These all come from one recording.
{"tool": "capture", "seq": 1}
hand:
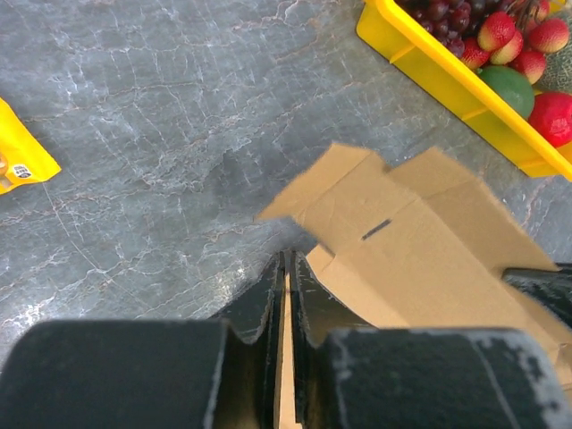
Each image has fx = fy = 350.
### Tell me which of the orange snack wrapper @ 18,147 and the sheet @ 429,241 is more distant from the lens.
the sheet

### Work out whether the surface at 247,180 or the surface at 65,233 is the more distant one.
the surface at 247,180

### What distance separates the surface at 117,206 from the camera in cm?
approximately 25.9 centimetres

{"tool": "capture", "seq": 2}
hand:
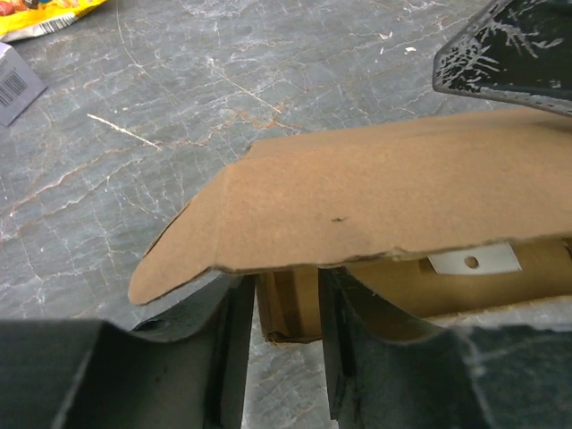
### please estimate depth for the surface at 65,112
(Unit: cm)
approximately 26.1 centimetres

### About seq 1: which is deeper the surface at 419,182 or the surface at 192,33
the surface at 192,33

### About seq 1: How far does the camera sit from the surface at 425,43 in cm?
approximately 33.9 centimetres

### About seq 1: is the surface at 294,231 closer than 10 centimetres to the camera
no

